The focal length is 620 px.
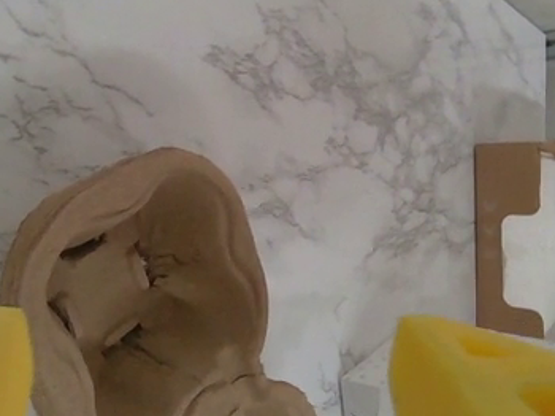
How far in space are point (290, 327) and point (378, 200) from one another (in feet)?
0.41

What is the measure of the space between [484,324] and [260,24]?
1.211 ft

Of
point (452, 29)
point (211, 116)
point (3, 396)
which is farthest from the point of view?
point (452, 29)

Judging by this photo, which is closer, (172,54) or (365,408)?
(172,54)

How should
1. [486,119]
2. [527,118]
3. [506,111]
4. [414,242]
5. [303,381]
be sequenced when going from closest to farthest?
[303,381]
[414,242]
[486,119]
[506,111]
[527,118]

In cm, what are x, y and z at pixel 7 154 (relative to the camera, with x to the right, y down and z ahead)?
(-10.8, -2.1, 23.8)

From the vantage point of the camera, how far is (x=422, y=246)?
1.692ft

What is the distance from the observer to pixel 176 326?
276 mm

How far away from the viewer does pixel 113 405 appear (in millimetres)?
237

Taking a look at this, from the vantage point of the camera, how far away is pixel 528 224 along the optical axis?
0.65 meters

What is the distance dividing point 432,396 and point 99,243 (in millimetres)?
191

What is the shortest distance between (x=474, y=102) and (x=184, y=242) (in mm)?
419

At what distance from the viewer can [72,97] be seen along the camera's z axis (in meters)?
0.26

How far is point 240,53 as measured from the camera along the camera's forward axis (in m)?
0.34

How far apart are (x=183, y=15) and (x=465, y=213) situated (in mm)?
359

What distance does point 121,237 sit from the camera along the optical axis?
0.26 m

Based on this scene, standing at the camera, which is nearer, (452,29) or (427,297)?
(427,297)

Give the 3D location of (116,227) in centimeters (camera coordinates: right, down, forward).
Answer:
(-6.8, 0.8, 25.8)

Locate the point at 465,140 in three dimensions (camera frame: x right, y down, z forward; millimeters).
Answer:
(168, -62, 579)

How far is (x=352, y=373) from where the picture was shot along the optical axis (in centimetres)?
42.3

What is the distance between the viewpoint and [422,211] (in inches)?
20.30

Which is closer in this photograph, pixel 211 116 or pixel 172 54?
pixel 172 54
